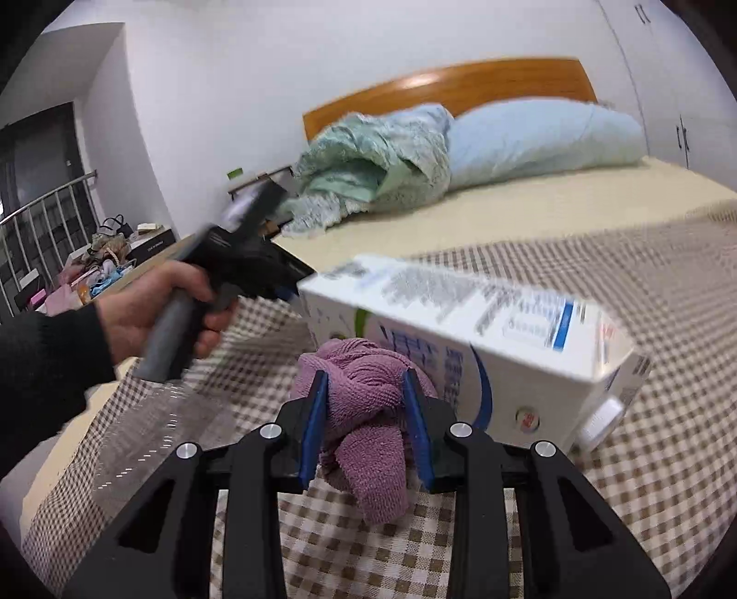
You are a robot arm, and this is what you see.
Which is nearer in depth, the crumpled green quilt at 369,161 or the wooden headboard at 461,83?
crumpled green quilt
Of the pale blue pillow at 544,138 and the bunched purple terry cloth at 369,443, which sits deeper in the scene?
pale blue pillow
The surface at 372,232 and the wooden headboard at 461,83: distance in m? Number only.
1.195
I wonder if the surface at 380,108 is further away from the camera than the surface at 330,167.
yes
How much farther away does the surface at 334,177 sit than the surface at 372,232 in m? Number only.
0.125
